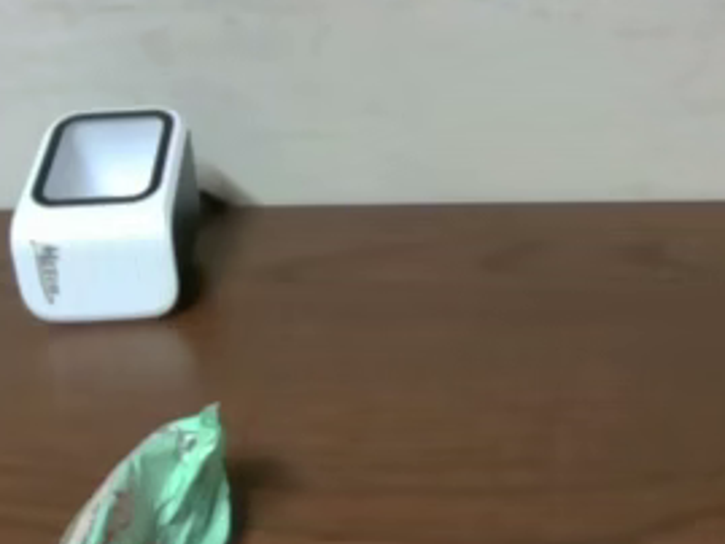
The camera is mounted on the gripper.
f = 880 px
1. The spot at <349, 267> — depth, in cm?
~53.6 cm.
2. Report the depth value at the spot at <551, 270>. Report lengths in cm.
~51.0 cm.
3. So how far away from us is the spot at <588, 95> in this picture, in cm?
~56.3 cm.
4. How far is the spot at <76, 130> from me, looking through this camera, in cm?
~53.5 cm.
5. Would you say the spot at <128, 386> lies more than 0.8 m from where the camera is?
No.
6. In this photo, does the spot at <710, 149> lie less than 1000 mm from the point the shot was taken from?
Yes.
